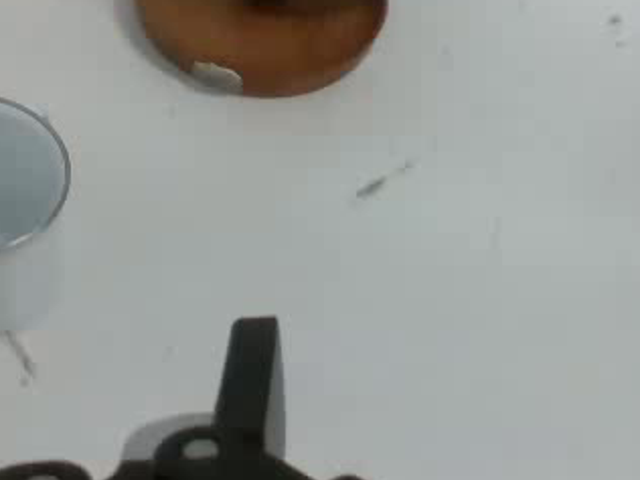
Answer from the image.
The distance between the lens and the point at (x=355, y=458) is 55.9 centimetres.
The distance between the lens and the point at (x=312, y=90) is 67.7 centimetres.
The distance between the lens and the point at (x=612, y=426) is 59.4 centimetres.
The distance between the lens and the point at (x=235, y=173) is 63.6 centimetres.
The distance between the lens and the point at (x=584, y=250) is 65.2 centimetres.
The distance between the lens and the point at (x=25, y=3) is 67.4 centimetres.
